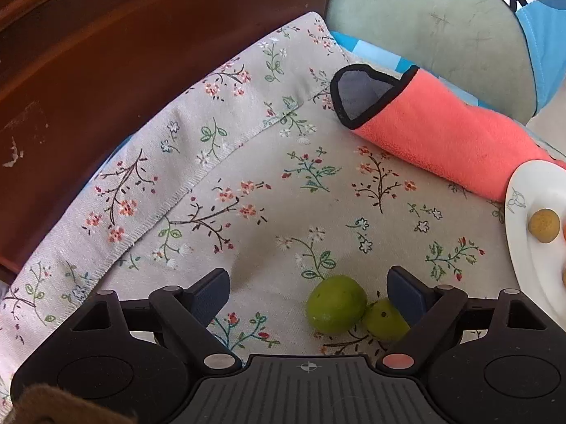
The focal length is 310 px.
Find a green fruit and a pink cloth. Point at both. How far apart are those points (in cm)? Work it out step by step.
Green fruit: at (335, 306), depth ≈ 14.8 cm
Pink cloth: at (476, 148), depth ≈ 23.1 cm
Gap across the image ≈ 16.2 cm
Depth gap = 23.1 - 14.8 = 8.3 cm
Total distance = sqrt(gap across the image^2 + depth gap^2) = sqrt(16.2^2 + 8.3^2) = 18.2 cm
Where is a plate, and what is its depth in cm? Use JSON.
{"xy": [539, 184], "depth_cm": 23.5}
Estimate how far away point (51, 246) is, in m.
0.131
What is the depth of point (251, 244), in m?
0.185
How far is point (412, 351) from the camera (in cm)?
6.3
